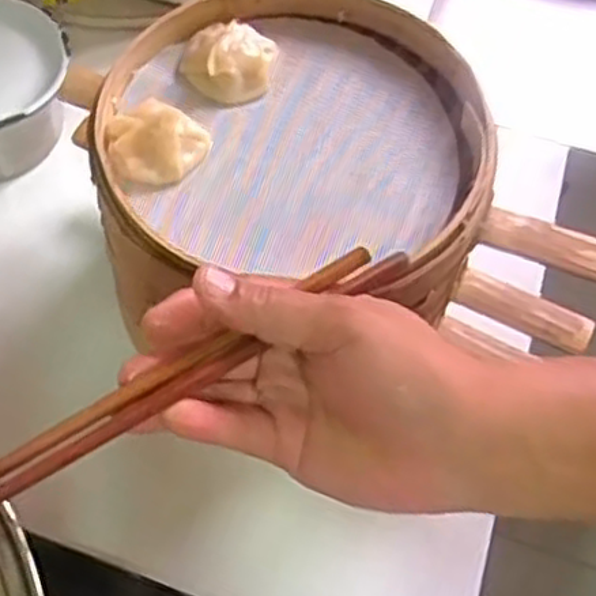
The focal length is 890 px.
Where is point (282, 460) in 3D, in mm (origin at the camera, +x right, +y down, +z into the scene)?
(-7, 70, 392)

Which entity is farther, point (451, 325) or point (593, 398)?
point (451, 325)

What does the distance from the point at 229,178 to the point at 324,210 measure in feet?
0.210

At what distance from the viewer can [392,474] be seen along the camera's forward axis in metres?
0.376

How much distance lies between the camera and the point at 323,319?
36.1 cm

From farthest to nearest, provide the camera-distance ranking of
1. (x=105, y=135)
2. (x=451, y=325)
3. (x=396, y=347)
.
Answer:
(x=451, y=325), (x=105, y=135), (x=396, y=347)

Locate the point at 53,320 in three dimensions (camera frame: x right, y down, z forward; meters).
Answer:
(-0.197, 0.018, 0.710)

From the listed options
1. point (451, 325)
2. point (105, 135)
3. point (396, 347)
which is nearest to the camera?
point (396, 347)

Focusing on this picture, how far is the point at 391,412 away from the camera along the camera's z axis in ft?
1.175

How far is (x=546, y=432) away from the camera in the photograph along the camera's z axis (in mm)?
370

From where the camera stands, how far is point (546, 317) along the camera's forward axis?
24.30 inches

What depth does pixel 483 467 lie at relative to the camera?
0.371 m

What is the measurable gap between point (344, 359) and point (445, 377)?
0.040m

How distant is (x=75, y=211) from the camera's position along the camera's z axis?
72.1 cm

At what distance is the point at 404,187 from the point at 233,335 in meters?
0.241

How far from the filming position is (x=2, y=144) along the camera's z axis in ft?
2.397

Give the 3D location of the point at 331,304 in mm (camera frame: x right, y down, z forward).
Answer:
(13, 2, 366)

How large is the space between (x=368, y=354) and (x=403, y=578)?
0.995ft

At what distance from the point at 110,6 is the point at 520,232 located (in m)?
0.469

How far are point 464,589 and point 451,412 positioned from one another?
0.287 m

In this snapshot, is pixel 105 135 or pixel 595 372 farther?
pixel 105 135

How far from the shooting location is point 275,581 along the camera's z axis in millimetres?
609

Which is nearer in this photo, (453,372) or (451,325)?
(453,372)
